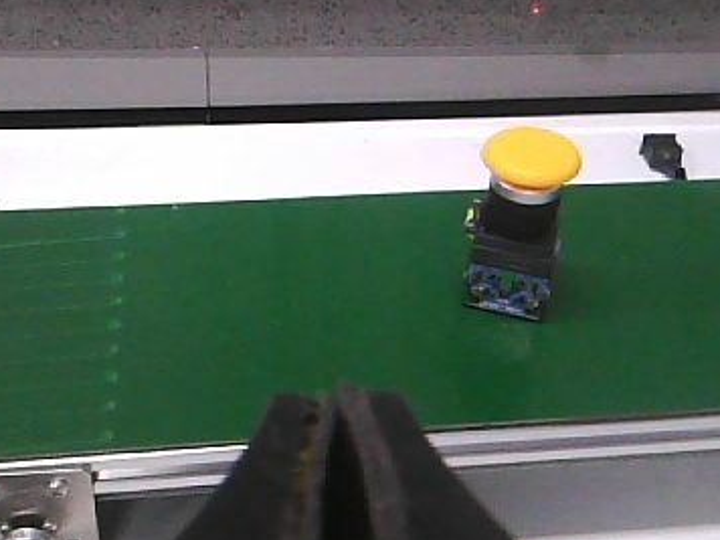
How broad is the yellow button at (530, 158) (meters)? 0.038
